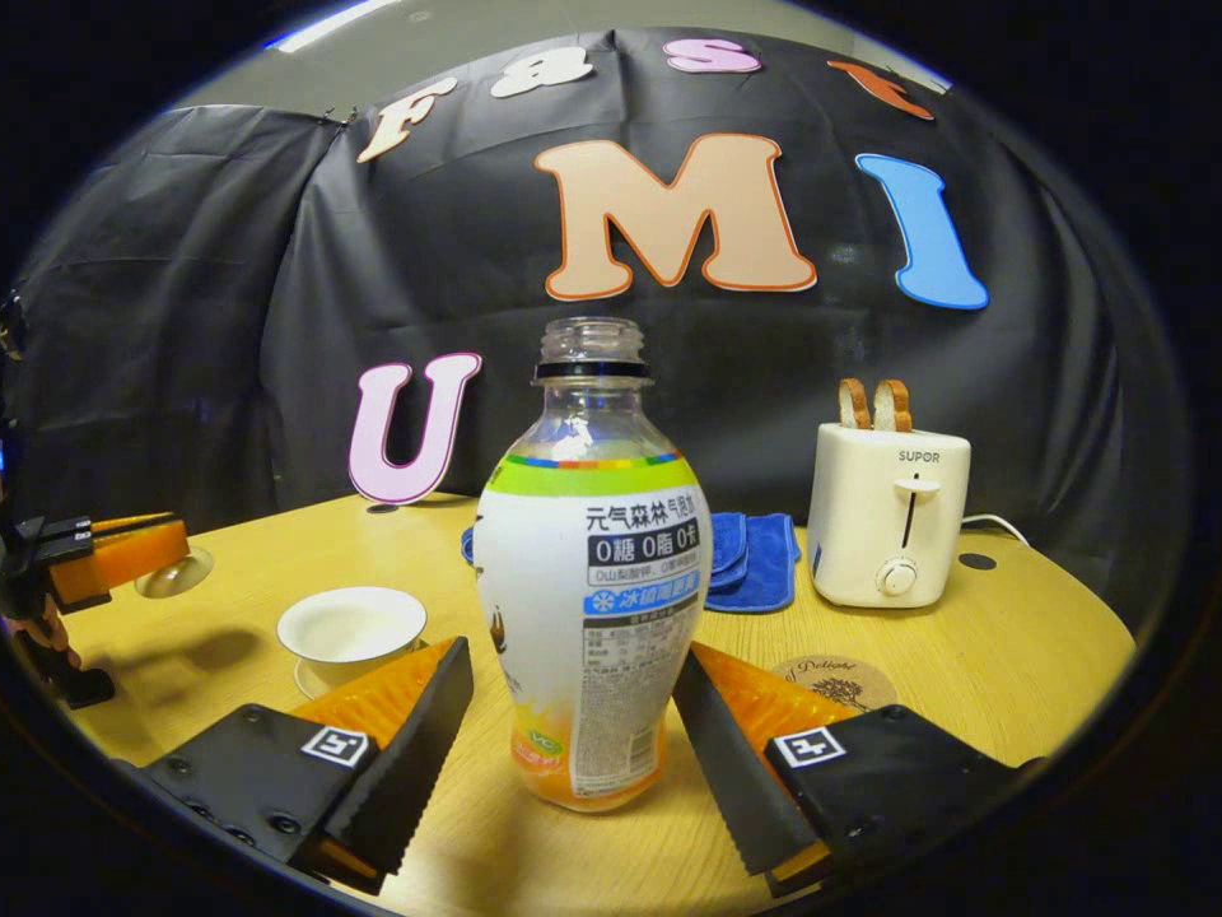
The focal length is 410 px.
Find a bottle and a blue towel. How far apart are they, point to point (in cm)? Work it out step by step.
Bottle: pixel (593, 552), depth ≈ 8.2 cm
Blue towel: pixel (763, 594), depth ≈ 34.5 cm
Difference in the image plane ≈ 20.8 cm
Depth difference = 34.5 − 8.2 = 26.3 cm
Distance = √(difference in the image plane² + depth difference²) = √(20.8² + 26.3²) = 33.5 cm
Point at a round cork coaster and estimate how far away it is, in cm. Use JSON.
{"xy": [836, 676], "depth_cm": 20.4}
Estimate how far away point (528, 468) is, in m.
0.09
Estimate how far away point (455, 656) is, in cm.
12.2
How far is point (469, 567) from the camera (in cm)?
45.0
